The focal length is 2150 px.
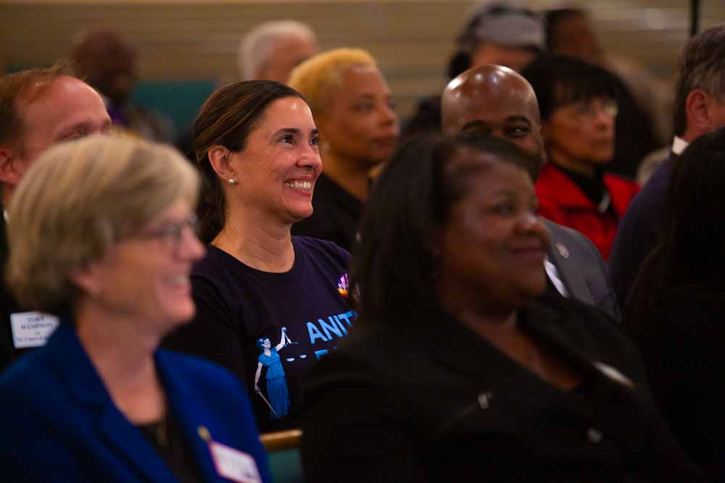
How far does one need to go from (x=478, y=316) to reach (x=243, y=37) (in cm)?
1363

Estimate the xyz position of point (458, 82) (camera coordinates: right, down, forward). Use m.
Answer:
(0.27, -0.45, 6.10)

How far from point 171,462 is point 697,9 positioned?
20.8 ft

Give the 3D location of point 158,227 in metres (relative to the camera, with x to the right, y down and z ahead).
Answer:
(-0.32, -0.02, 3.38)

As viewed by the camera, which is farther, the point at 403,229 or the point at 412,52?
the point at 412,52

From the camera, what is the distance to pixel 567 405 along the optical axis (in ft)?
12.6

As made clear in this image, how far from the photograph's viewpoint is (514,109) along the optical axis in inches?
233

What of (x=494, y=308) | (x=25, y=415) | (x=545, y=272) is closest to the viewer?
(x=25, y=415)

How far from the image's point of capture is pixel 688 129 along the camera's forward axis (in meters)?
6.55

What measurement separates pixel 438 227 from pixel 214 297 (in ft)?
4.28

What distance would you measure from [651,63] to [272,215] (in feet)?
40.8

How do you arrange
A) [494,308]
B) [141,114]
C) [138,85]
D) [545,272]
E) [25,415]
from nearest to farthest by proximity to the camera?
[25,415] → [494,308] → [545,272] → [141,114] → [138,85]

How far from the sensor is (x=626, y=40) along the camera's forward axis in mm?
18031

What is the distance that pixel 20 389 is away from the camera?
337cm

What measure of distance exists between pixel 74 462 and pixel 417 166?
0.97m

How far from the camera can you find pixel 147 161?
134 inches

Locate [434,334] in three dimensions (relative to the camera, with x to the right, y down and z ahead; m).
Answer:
(0.13, 0.17, 3.87)

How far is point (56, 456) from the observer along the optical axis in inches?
130

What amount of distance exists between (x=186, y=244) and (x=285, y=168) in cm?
218

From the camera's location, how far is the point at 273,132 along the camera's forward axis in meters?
5.66

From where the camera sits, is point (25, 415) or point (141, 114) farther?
point (141, 114)

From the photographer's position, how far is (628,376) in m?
4.22

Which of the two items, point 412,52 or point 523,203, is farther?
point 412,52
